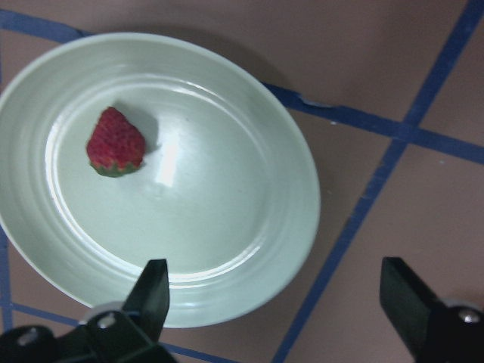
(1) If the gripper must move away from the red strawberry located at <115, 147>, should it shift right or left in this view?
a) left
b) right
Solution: b
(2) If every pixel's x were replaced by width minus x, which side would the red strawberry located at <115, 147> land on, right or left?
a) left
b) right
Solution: b
